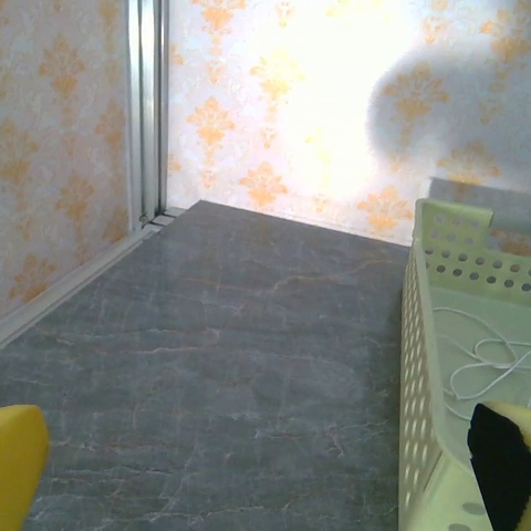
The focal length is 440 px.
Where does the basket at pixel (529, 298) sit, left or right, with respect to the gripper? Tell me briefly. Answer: Hmm, right.
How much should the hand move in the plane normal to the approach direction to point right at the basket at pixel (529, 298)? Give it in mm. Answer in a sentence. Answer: Go 248 millimeters to the right and 122 millimeters down.
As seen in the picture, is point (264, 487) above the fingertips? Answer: No.
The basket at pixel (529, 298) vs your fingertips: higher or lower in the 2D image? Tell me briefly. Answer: The basket at pixel (529, 298) is higher in the 2D image.
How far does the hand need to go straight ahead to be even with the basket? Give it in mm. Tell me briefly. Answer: Around 270 millimeters to go.
